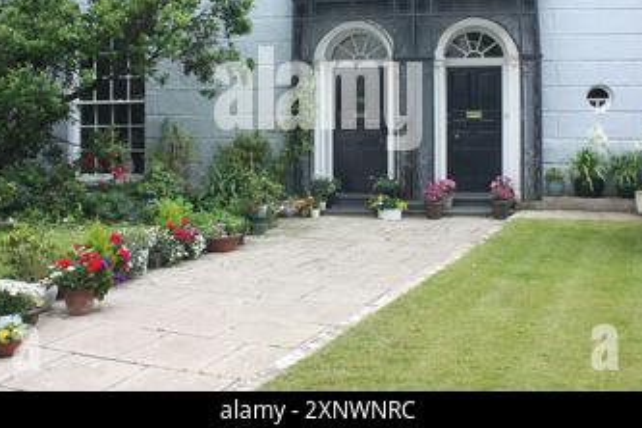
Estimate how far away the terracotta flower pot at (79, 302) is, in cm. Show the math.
Endpoints: (64, 298), (94, 298)
True span ≈ 25.6 cm
Apparent span = 94 − 64 = 30 px
Focal length ≈ 790 px
Distance = focal length × true span / apparent span = 790 × 25.6 / 30 = 674.1 cm
